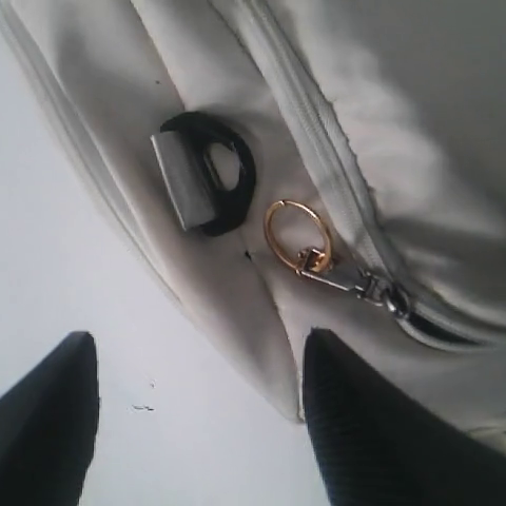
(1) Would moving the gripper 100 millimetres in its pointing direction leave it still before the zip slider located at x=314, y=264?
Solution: No.
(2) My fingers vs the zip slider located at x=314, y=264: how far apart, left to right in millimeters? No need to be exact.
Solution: Right by 42 millimetres.
